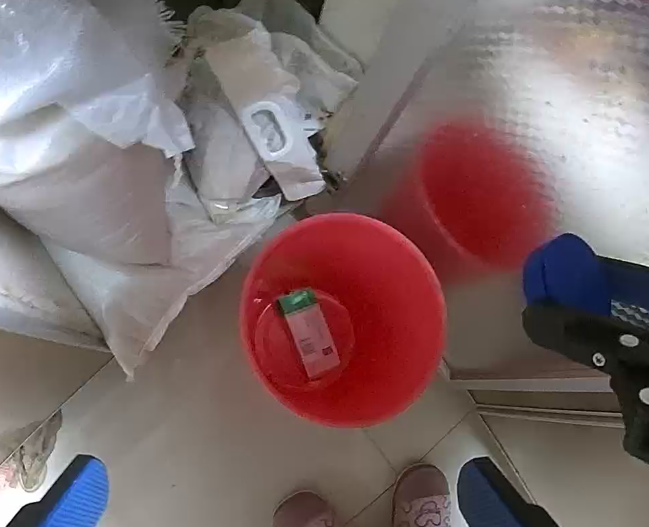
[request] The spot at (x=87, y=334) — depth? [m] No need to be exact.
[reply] 0.38 metres.
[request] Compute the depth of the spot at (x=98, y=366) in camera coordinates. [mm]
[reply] 492 millimetres.
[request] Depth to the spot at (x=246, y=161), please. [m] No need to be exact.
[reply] 0.44 metres.
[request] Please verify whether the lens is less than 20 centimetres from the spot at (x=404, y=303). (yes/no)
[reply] No.
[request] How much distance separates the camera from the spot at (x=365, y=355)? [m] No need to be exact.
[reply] 0.54 metres.
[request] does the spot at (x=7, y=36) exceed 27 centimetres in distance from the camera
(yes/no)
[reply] No.
